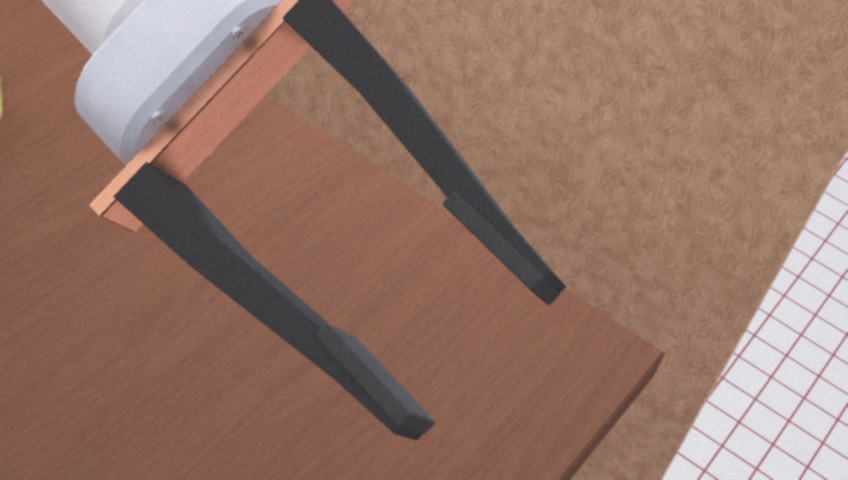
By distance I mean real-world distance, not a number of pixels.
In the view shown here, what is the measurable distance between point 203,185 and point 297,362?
15.8cm

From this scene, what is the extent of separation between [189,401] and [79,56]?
1.029ft

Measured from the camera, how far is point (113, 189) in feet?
1.314

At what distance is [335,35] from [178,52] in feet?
0.152

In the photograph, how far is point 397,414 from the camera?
0.358 m

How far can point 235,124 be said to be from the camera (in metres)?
0.416

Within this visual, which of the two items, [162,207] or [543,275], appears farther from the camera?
[162,207]

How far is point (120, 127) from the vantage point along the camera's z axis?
0.395m

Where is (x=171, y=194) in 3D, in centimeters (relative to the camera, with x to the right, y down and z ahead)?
(-7.4, -1.3, 39.2)

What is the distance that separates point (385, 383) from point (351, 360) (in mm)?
11

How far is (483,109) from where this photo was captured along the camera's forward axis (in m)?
1.263

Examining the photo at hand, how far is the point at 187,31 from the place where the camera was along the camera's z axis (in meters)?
0.393

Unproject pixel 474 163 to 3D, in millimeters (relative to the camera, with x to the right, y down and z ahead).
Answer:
(49, -74, 1309)

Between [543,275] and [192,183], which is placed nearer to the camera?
[543,275]

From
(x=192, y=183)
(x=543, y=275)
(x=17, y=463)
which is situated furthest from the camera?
(x=192, y=183)

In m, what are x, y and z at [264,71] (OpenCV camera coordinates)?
(-0.048, -0.051, 0.407)

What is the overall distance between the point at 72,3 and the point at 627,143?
82.1cm

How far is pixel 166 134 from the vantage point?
399 millimetres

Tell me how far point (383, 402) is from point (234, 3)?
0.125 meters

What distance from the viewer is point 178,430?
30.41 inches

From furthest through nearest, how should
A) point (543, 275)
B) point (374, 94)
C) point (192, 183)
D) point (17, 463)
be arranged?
point (192, 183) → point (17, 463) → point (374, 94) → point (543, 275)

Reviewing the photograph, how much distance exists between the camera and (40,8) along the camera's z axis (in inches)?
39.40

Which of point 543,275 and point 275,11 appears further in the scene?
point 275,11
